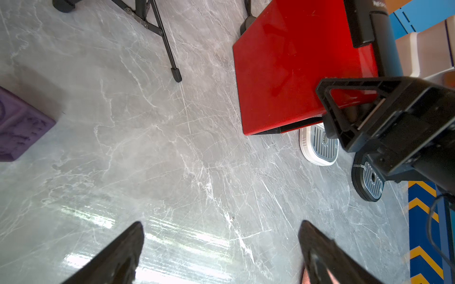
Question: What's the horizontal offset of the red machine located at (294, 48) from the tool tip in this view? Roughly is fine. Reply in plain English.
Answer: It's 0.10 m to the right.

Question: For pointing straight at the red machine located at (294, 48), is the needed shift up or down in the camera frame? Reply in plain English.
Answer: Go up.

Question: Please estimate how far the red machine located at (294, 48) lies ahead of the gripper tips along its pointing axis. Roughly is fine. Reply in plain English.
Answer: That'd be 0.18 m.

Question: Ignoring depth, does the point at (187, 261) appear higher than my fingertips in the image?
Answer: No.

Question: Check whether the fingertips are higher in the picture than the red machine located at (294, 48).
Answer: No.

